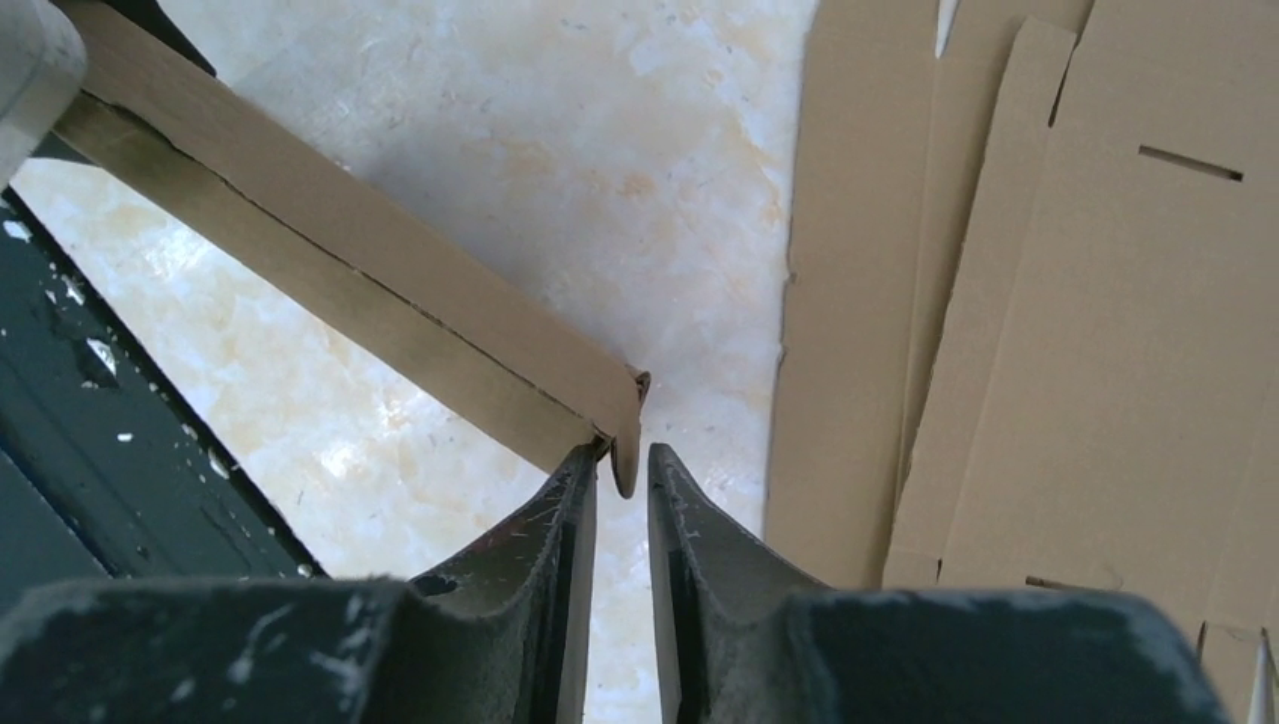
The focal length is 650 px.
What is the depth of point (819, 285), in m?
0.284
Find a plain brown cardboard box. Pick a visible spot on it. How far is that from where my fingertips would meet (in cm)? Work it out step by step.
Where the fingertips would meet: at (622, 457), depth ~ 14.9 cm
Plain brown cardboard box: at (157, 121), depth ~ 14.1 cm
Ahead = object depth - fingertip depth = 14.1 - 14.9 = -0.8 cm
Right of the fingertips ~ -10.1 cm
Down from the fingertips ~ -7.4 cm
Total distance = sqrt(ahead**2 + right**2 + down**2) = sqrt((-0.8)**2 + (-10.1)**2 + (-7.4)**2) = 12.5 cm
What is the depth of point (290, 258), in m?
0.149
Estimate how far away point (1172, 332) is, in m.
0.288
